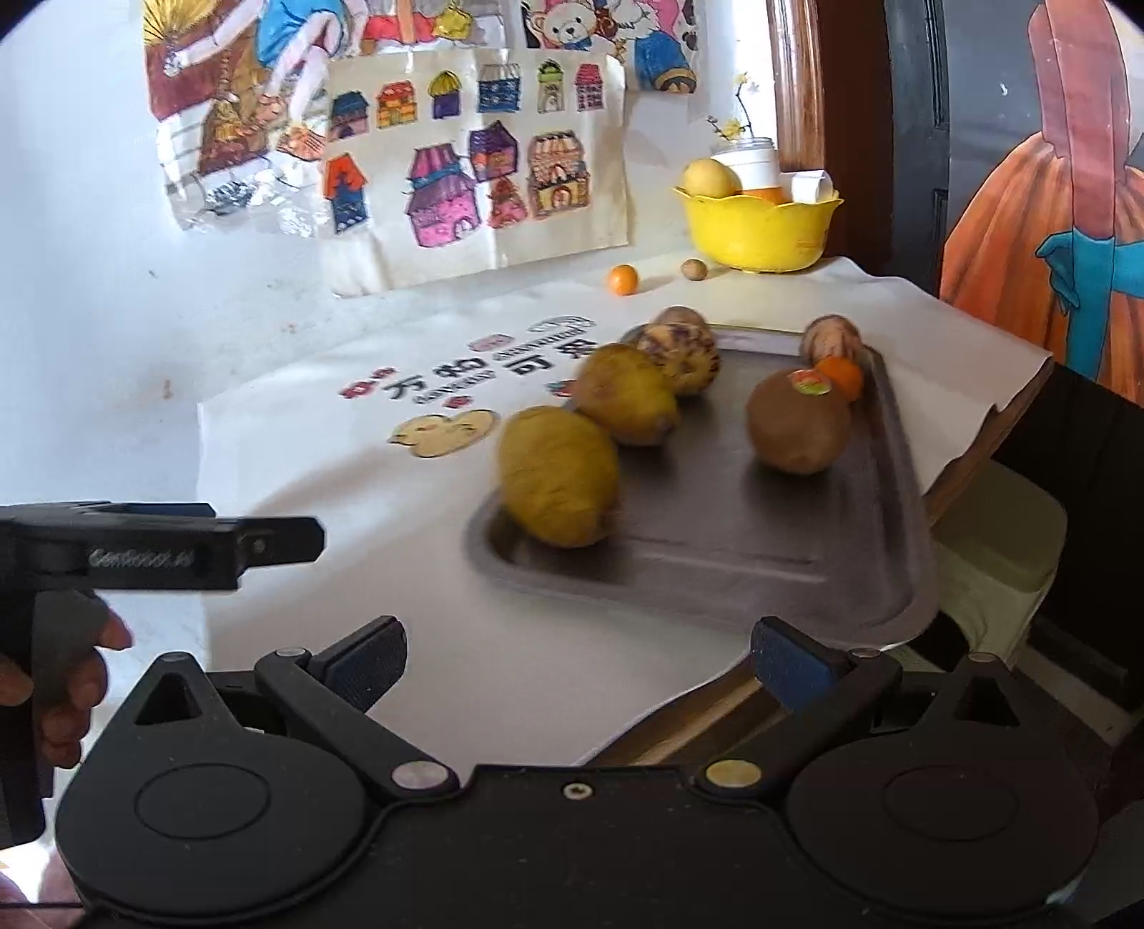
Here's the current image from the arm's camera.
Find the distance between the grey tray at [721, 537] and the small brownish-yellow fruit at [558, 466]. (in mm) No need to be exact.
about 83mm
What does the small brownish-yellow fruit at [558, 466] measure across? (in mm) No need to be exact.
about 52mm
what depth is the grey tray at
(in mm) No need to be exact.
about 240mm
